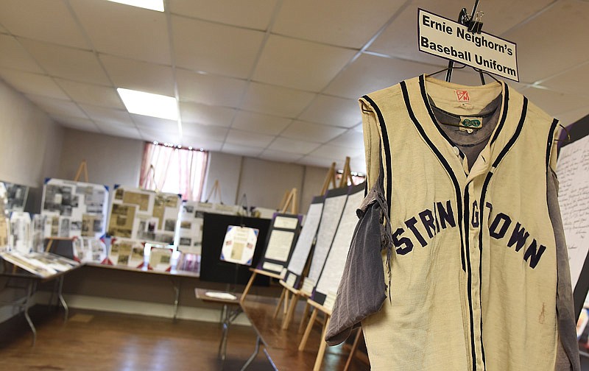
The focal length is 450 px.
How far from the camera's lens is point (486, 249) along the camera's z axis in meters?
1.14

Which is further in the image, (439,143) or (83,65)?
(83,65)

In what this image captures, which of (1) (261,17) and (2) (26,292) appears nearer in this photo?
(1) (261,17)

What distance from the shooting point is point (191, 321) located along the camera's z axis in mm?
6492

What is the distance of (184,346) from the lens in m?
5.09

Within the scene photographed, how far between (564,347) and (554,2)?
6.05ft

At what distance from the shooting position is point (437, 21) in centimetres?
128

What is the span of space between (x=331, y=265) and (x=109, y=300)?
508 centimetres

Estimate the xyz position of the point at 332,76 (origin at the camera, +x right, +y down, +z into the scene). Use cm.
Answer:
(30, -86, 361)

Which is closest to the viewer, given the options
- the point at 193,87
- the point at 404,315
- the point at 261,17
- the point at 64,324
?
the point at 404,315

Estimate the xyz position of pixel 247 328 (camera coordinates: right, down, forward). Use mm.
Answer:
(-673, 2029, 6445)

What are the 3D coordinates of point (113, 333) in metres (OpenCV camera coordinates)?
(-2.08, 1.70, 5.22)

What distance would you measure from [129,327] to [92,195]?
77.4 inches

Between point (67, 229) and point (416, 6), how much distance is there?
17.7ft

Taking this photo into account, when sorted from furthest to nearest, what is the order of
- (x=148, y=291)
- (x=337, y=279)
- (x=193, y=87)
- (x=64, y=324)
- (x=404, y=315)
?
(x=148, y=291) → (x=64, y=324) → (x=193, y=87) → (x=337, y=279) → (x=404, y=315)

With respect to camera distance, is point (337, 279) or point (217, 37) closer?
point (337, 279)

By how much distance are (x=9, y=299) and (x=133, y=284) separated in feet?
5.39

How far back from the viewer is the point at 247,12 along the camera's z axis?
272 cm

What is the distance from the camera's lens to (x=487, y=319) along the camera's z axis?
3.71ft

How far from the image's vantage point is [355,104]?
167 inches

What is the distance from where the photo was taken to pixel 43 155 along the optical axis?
6133 mm

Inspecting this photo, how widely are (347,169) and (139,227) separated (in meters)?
4.14

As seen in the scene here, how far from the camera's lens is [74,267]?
550cm
